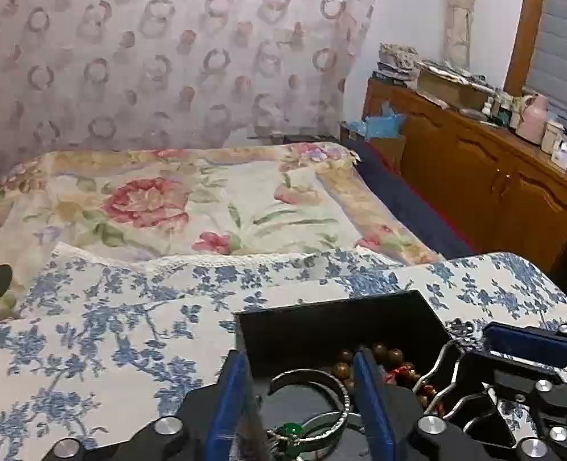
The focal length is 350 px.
- the spot at 143,285 distance to camera: 58 cm
- distant one of the spot at 539,169, the spot at 140,245: The spot at 539,169
- Distance (the spot at 539,169, the spot at 210,45): 168 cm
- depth reading for the spot at 492,359: 14 cm
